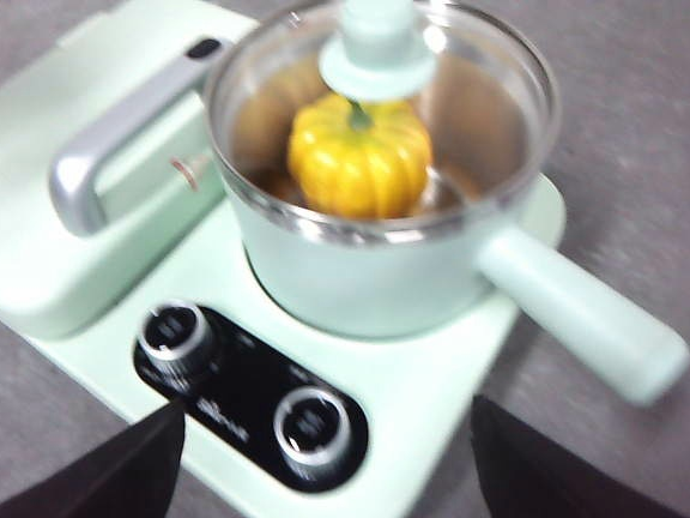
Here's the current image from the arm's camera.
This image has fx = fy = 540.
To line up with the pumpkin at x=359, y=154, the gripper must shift right.
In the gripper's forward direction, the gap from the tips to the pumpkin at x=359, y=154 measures 7 in.
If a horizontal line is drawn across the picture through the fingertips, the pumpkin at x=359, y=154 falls above it.
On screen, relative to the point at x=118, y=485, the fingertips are higher.
